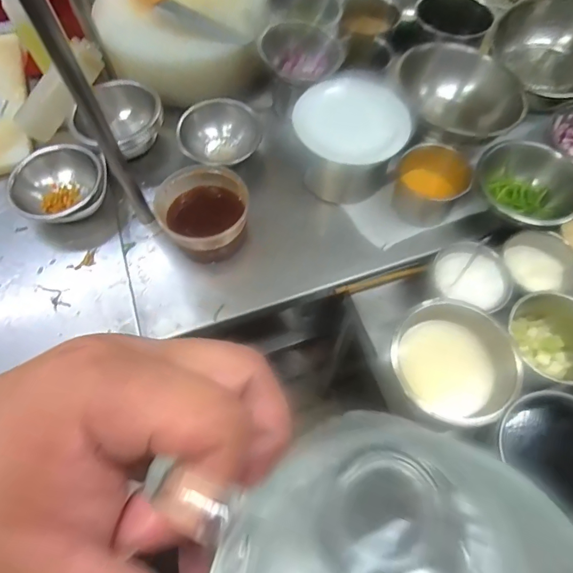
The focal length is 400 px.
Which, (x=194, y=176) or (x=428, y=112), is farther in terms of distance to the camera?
(x=428, y=112)

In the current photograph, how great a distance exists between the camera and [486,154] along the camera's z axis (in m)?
0.67

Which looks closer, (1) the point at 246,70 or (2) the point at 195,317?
(2) the point at 195,317

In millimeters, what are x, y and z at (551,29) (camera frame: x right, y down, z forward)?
(482, -467, 731)

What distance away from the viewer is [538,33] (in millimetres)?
742

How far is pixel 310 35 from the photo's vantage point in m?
0.72

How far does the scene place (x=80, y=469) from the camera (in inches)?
3.75

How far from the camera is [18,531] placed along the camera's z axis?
0.09 meters

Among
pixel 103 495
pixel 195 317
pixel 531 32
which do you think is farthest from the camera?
pixel 531 32

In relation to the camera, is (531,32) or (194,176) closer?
(194,176)

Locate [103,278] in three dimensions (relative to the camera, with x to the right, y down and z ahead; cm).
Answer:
(-30.7, -1.3, 67.3)

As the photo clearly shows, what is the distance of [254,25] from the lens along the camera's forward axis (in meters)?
0.81

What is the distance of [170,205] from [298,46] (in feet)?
1.23

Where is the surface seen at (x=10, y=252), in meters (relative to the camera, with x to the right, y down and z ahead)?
(-0.470, -0.058, 0.687)

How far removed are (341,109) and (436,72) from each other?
19.5cm

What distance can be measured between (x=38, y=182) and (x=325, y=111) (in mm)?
502

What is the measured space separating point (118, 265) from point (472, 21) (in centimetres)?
78.7

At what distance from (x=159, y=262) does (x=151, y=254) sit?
21 millimetres

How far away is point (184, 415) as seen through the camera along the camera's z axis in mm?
103

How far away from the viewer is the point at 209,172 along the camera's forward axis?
2.220 feet

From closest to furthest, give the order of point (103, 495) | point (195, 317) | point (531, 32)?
point (103, 495), point (195, 317), point (531, 32)

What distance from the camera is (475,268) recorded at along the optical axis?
63.0 centimetres

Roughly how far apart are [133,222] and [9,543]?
2.233 ft
